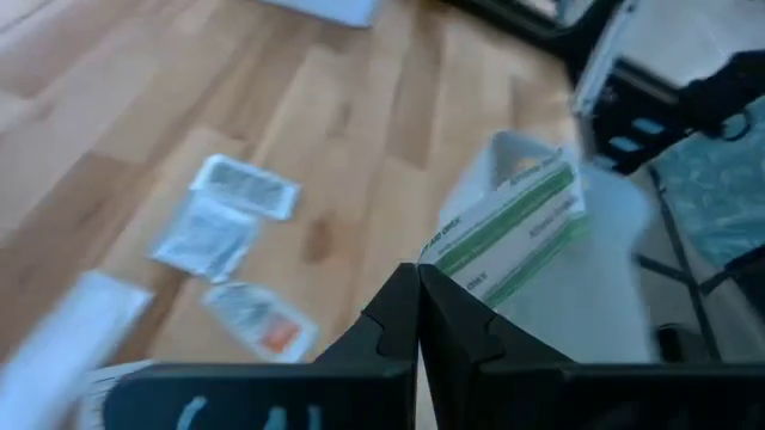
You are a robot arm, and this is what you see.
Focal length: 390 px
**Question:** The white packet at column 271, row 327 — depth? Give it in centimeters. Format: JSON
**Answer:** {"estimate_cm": 22.4}

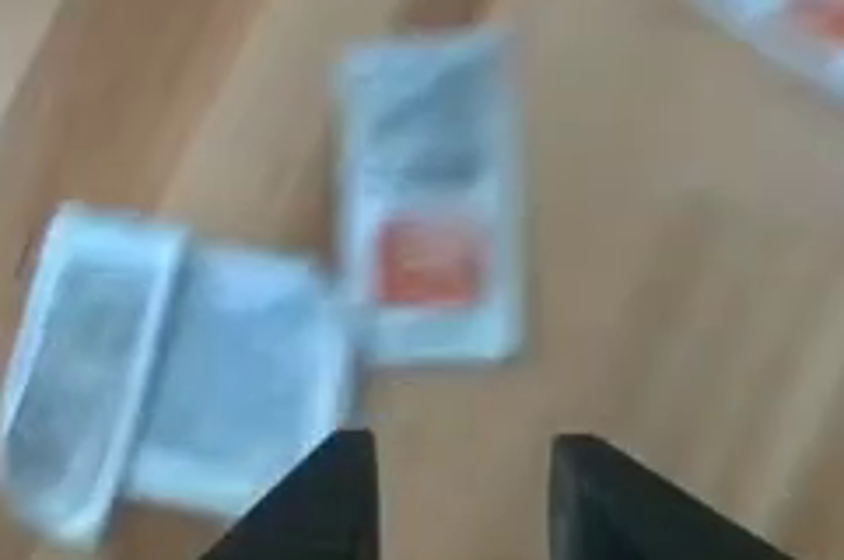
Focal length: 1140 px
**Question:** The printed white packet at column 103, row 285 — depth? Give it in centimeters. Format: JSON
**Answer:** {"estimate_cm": 23.1}

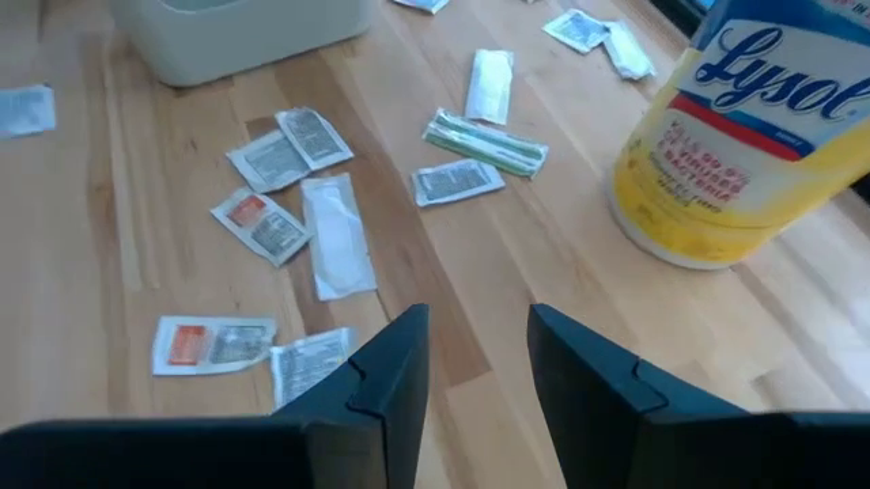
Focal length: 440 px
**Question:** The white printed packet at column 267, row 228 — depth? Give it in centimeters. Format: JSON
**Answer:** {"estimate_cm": 27.5}

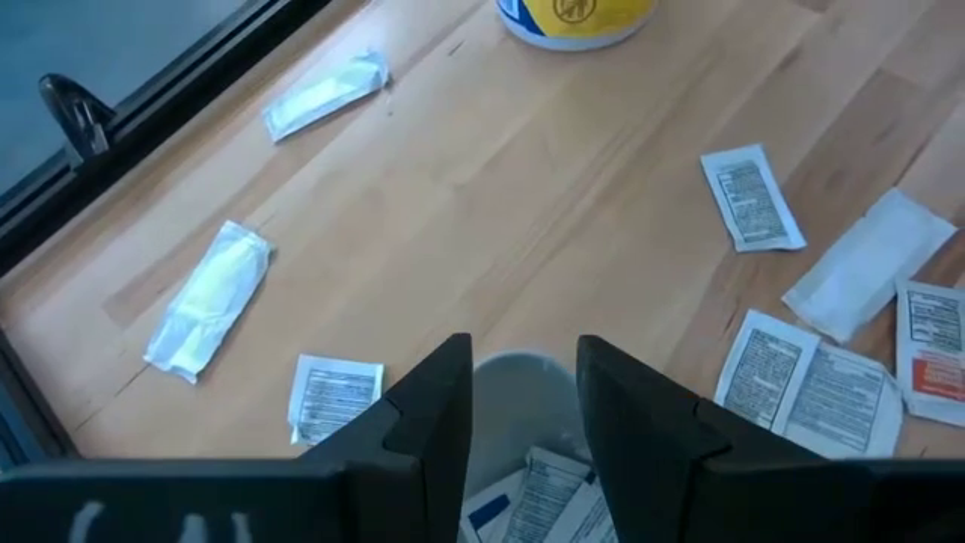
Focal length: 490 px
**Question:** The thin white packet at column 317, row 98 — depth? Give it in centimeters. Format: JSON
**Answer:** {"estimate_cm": 31.6}

